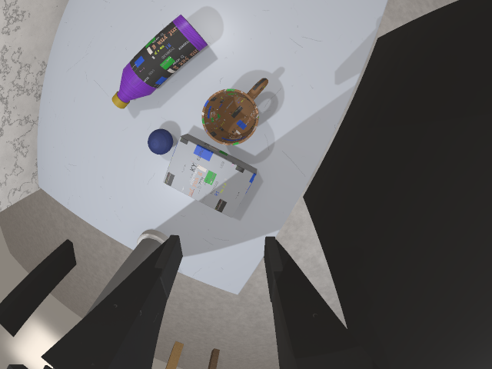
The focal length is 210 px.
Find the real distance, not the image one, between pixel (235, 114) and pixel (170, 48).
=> ~142 mm
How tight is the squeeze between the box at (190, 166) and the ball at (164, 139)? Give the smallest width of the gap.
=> ~11 mm
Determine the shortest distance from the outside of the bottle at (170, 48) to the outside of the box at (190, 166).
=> ~86 mm
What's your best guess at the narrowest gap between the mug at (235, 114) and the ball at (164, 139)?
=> ~73 mm
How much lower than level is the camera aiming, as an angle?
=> ~69 deg
